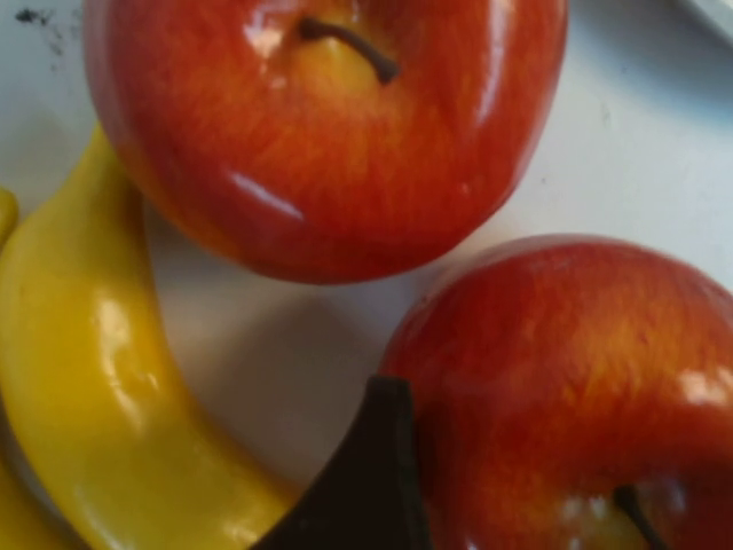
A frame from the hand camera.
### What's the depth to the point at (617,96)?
approx. 163 millimeters

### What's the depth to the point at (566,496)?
approx. 106 millimeters

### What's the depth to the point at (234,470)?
approx. 157 millimeters

